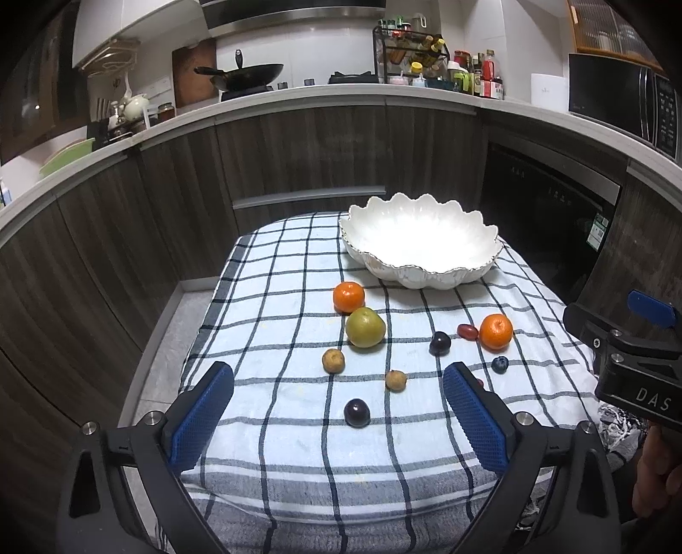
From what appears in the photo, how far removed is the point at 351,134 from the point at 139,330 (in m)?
1.039

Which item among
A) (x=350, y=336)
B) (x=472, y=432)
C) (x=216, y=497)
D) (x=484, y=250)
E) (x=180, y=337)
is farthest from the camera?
(x=180, y=337)

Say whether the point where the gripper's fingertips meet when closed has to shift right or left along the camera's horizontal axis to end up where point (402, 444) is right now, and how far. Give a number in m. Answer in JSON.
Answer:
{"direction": "right", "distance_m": 0.062}

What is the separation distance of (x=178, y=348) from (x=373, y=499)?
99.7cm

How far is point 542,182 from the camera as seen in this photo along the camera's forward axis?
0.539 metres

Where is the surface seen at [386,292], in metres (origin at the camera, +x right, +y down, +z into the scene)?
(0.073, 0.003, 0.396)

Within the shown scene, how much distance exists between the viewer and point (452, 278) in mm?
333

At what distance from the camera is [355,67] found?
975 millimetres

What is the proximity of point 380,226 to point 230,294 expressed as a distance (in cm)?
31.3

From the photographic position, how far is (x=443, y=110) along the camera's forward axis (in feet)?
2.331

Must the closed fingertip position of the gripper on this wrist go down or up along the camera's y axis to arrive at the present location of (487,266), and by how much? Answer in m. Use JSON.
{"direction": "up", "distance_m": 0.069}

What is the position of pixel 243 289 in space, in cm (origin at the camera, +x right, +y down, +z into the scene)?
(-15.5, -0.2, 41.0)

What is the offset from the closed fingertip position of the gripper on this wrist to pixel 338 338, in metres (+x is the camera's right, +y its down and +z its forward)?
(0.000, 0.026, 0.203)

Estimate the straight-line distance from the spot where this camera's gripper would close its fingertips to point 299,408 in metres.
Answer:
0.160

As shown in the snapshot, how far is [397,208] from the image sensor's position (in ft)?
1.724

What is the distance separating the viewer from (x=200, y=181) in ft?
2.679

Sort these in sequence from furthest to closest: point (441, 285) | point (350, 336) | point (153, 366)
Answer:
point (153, 366) > point (441, 285) > point (350, 336)

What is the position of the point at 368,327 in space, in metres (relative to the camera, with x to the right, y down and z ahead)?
(0.034, 0.041, 0.294)

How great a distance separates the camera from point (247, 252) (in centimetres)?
49.9

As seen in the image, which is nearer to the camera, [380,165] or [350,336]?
[350,336]

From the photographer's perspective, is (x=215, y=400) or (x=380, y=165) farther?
(x=380, y=165)

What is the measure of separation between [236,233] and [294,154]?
0.391 meters

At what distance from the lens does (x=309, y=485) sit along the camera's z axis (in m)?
0.190

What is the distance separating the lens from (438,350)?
11.53 inches

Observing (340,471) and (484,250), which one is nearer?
(340,471)

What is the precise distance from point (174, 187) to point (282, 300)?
2.637 feet

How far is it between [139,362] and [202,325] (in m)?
0.701
